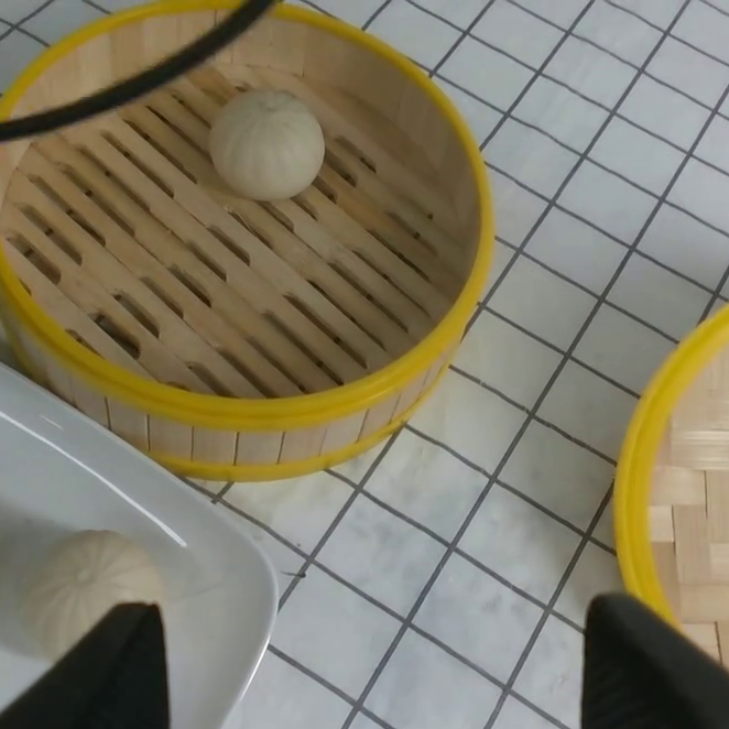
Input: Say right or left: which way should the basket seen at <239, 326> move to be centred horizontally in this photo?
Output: Right
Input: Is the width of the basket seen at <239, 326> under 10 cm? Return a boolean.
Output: False
